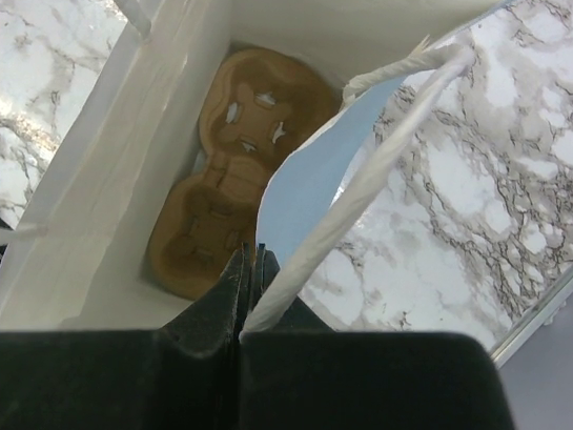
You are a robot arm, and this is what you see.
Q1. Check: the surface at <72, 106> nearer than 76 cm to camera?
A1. Yes.

